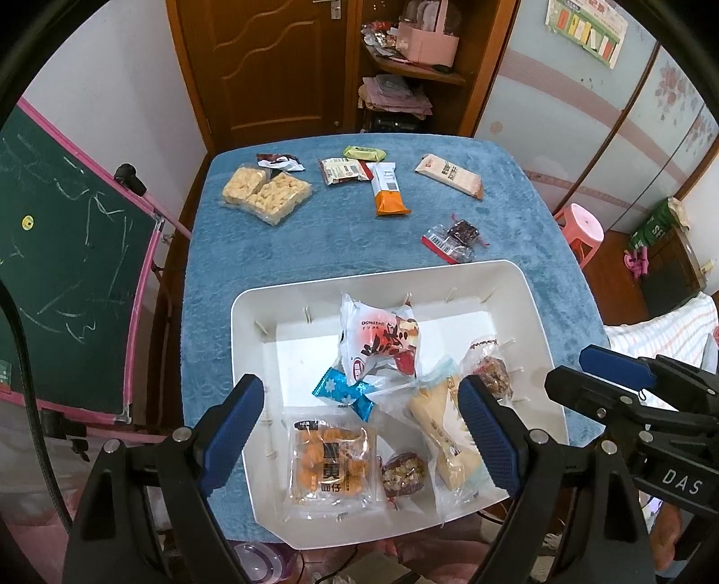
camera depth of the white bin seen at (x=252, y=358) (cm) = 27.2
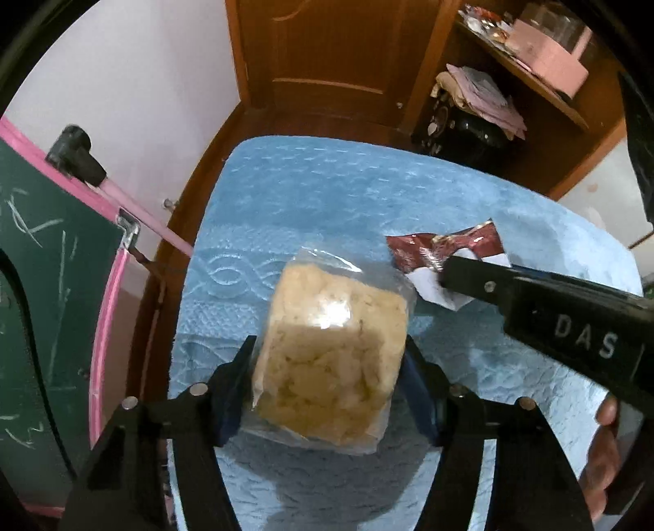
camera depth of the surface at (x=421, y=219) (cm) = 14.9
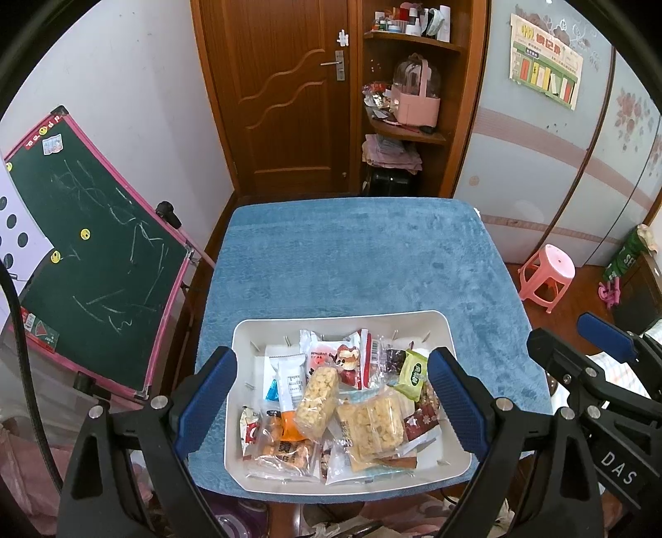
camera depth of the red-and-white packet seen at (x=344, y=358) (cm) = 35.4
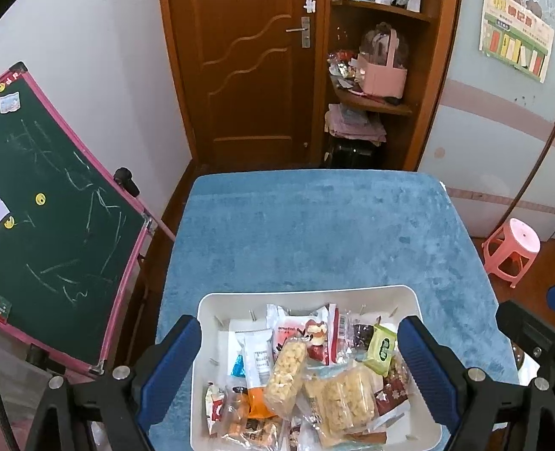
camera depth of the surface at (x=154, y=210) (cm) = 136.2
